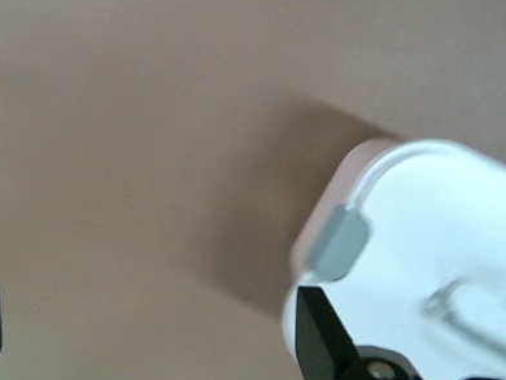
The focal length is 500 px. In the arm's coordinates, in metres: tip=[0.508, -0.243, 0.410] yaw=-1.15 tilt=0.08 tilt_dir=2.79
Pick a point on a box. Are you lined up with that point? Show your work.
Box: pixel (466, 235)
Spot straight below the gripper: (191, 124)
Gap right in the picture ≈ 0.236 m
Gap up in the picture ≈ -0.074 m
Picture right, in the arm's axes = (cos(yaw), sin(yaw)) = (cos(-1.15), sin(-1.15)) = (0.408, -0.913)
Picture up, in the arm's axes = (-sin(yaw), cos(yaw)) = (0.913, 0.408)
Move = gap right × picture right + gap up × picture up = 0.236 × (0.408, -0.913) + (-0.074) × (0.913, 0.408) = (0.029, -0.246) m
Goal = tip + move = (0.508, -0.243) + (0.029, -0.246) = (0.537, -0.489) m
Distance to move = √(0.029² + (-0.246)²) = 0.248 m
Lined up (within 0.02 m)? 0.248 ≥ 0.02, so no
